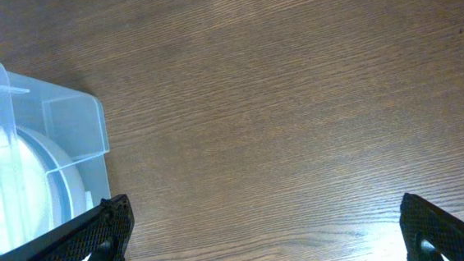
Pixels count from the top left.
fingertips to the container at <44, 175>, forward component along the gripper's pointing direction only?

0.128 m

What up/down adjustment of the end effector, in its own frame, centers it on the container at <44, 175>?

Down by 0.086 m

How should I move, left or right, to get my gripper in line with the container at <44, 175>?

Left

